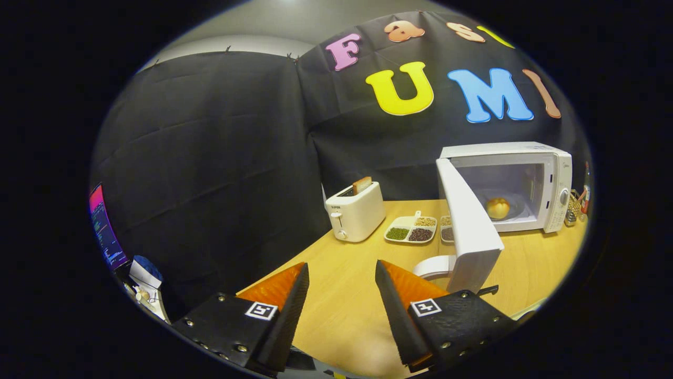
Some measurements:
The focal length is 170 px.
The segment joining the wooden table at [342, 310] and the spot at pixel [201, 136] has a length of 32.7 in.
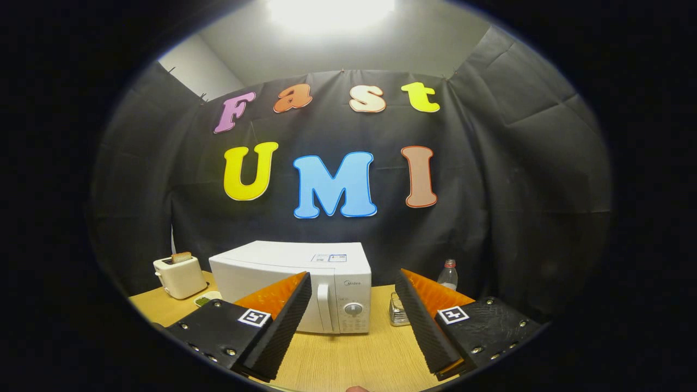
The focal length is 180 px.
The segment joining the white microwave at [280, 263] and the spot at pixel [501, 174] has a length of 32.3 in.
